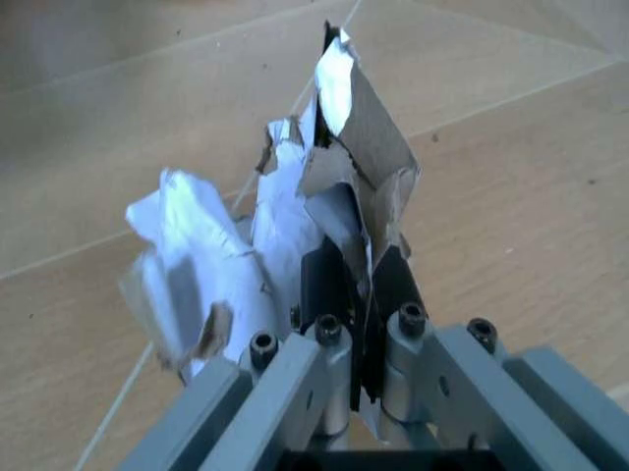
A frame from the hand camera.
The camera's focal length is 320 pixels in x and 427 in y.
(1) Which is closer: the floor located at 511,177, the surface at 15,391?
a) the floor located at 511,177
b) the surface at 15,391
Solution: b) the surface at 15,391
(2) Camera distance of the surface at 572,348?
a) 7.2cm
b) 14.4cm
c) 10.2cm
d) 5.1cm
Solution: b) 14.4cm
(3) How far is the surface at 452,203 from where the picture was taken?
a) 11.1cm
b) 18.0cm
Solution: b) 18.0cm
